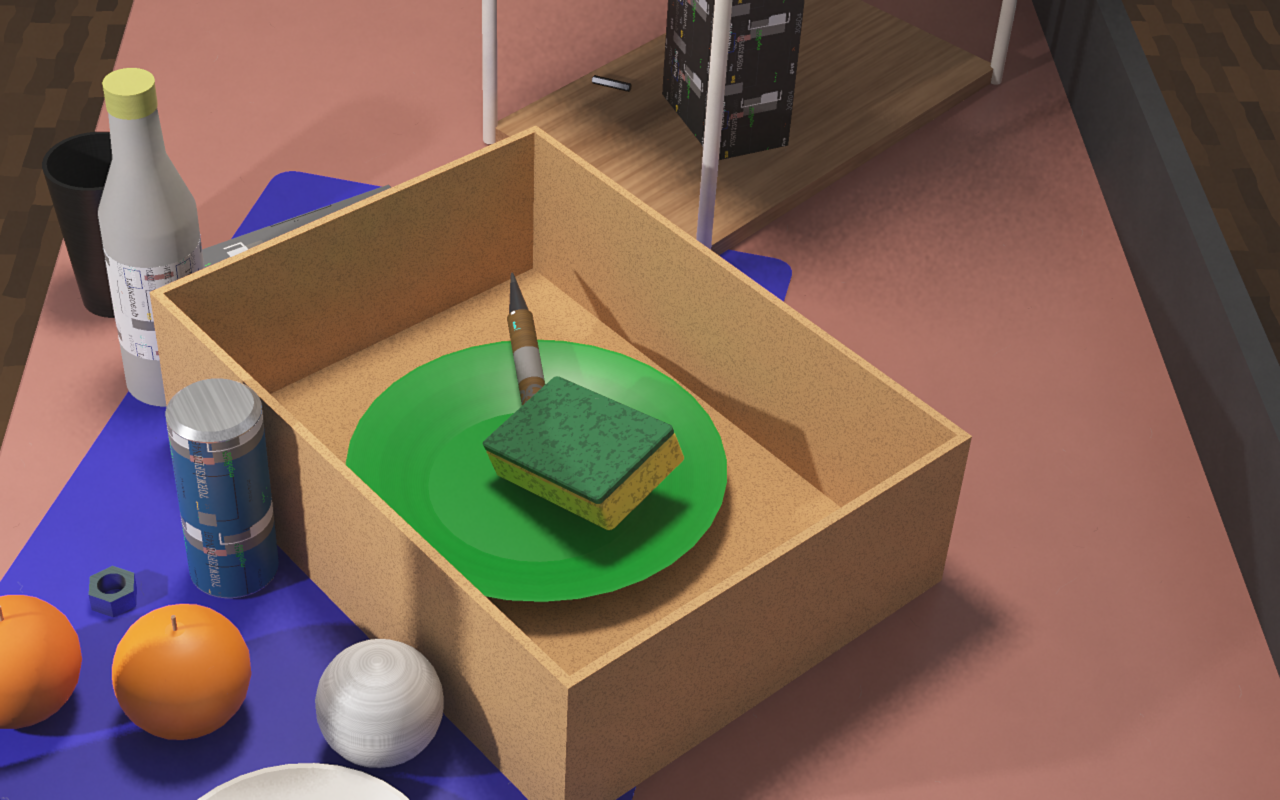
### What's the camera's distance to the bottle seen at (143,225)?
4.0ft

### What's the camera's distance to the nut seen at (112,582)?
3.9ft

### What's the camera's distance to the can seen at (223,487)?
3.7ft

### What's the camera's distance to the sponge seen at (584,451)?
3.9ft

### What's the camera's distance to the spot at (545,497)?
4.0ft

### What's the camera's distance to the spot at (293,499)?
3.8ft

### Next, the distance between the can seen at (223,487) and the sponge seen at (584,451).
0.7ft

